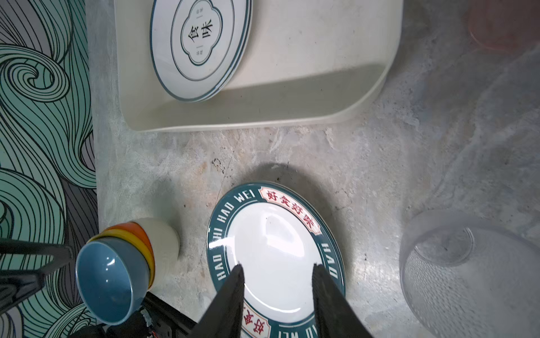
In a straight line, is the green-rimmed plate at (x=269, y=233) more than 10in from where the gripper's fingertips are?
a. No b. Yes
a
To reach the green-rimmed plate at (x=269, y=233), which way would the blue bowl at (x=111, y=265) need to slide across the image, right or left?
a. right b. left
a
